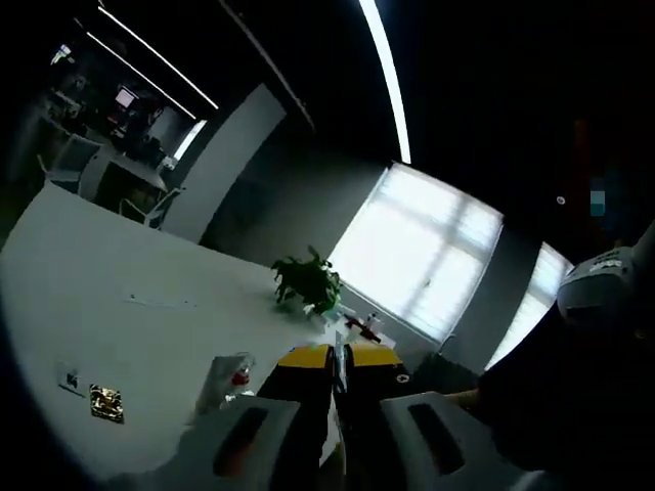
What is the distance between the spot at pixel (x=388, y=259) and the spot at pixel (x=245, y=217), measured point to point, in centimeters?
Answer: ~238.0cm
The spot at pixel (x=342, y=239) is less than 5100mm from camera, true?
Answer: Yep
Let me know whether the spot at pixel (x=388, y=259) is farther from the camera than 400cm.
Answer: Nope
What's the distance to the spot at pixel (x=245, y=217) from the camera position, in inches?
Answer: The depth is 134.2in.
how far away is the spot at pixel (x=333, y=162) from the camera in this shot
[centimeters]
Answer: About 318.2cm from the camera.
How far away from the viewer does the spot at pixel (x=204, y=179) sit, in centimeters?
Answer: I'd say 248.4cm.
